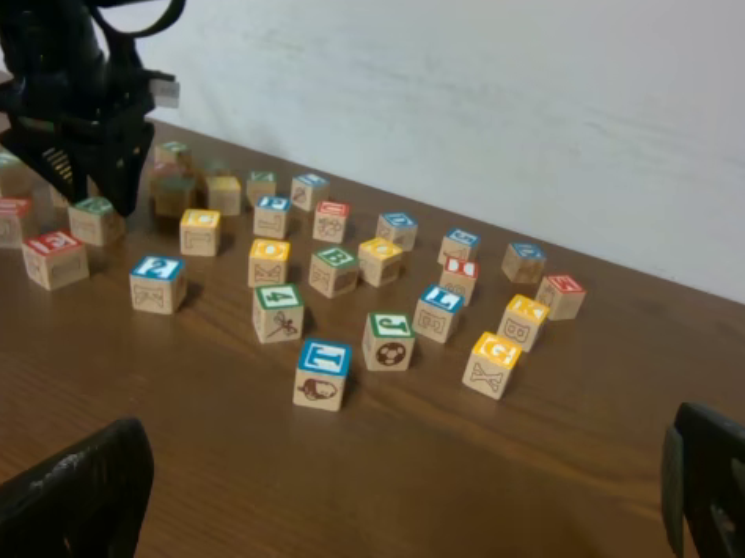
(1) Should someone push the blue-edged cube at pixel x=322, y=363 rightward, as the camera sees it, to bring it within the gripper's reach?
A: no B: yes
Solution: B
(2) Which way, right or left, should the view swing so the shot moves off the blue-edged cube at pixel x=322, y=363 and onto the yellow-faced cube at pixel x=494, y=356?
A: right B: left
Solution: A
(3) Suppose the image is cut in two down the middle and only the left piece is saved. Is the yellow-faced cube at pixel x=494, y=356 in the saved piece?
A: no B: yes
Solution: A
